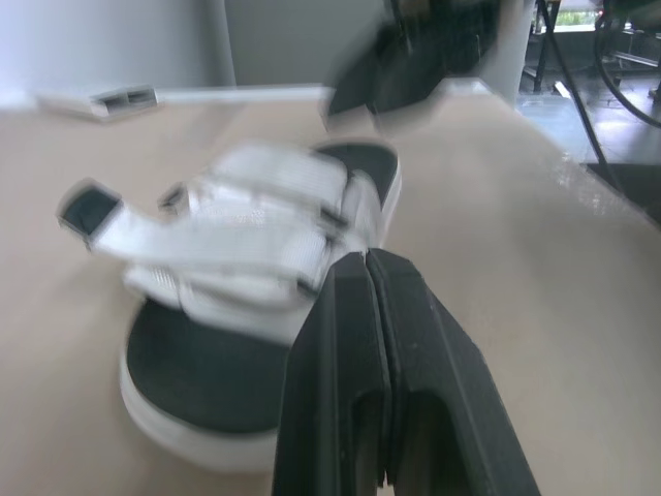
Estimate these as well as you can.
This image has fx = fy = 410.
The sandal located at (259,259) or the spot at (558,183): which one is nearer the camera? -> It's the sandal located at (259,259).
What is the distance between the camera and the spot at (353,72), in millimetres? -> 236 mm.
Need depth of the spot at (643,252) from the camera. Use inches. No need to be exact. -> 9 in, roughly.
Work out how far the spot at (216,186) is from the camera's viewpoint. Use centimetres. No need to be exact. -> Roughly 20 cm.
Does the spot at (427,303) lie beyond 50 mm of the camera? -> Yes
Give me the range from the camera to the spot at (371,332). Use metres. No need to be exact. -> I'd estimate 0.06 m.
